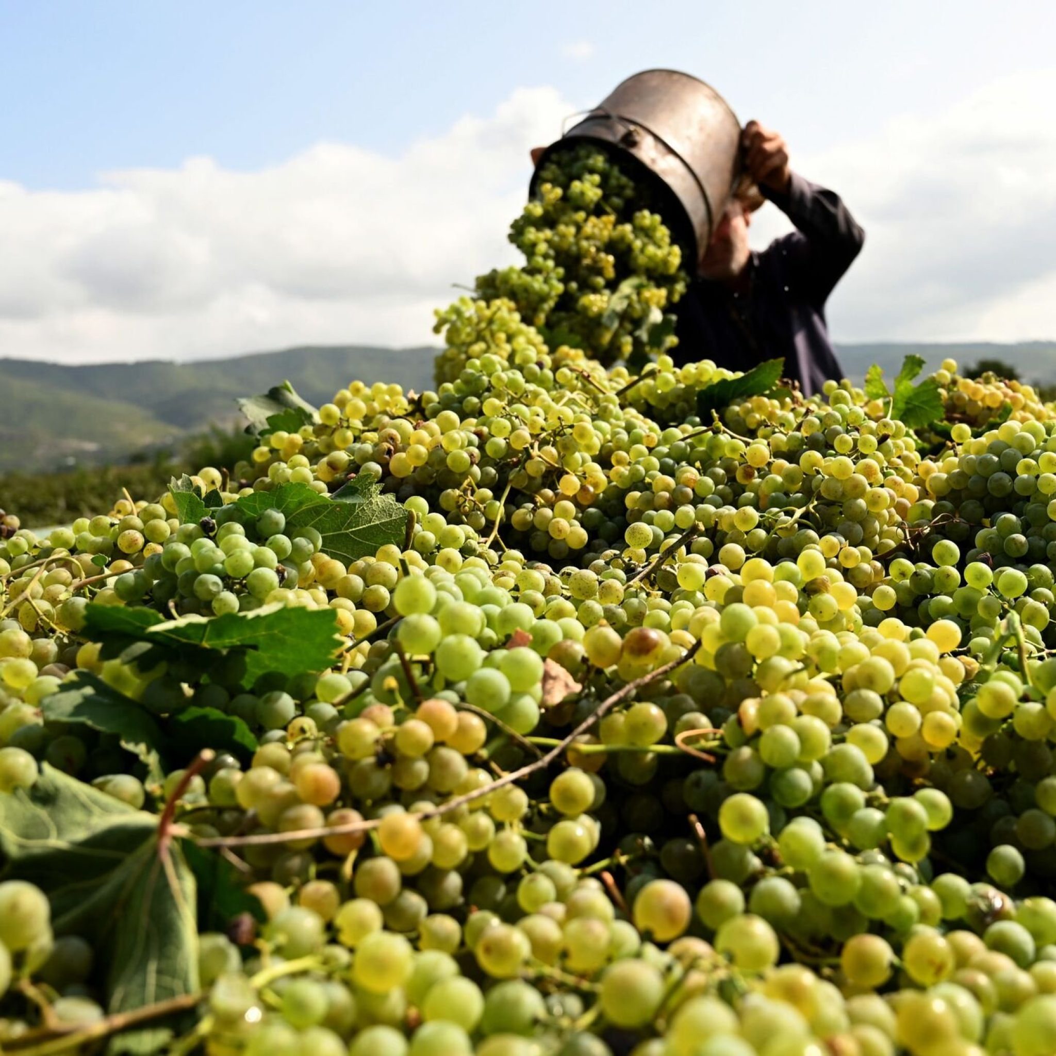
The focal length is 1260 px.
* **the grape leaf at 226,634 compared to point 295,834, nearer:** Point 295,834
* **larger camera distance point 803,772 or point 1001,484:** Point 1001,484
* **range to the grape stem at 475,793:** 39 centimetres
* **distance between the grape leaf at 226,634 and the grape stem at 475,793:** 11 centimetres
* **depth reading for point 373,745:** 40 centimetres
